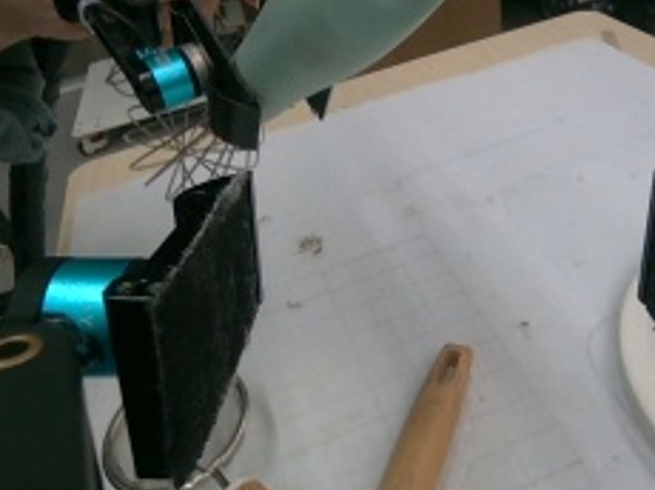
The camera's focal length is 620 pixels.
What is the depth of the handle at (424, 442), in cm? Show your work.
Real size ≈ 2.1 cm
Endpoints: (402, 434), (447, 451)
Apparent size = √((447 - 402)² + (451 - 434)²) = 48 px
Distance = focal length · real size / apparent size = 620 · 2.1 / 48 = 27.1 cm
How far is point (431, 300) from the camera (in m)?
0.36
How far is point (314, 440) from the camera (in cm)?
29.8
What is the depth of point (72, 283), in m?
0.07
